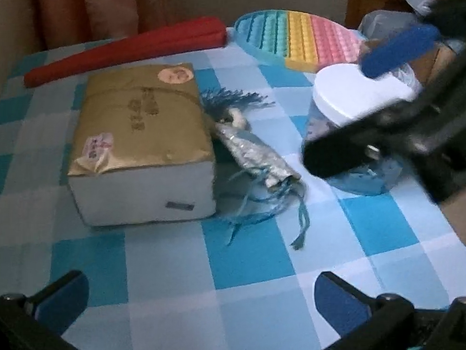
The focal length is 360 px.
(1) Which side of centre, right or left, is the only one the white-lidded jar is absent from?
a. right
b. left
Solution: b
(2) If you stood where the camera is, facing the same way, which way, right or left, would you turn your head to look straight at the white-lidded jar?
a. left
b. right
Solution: b
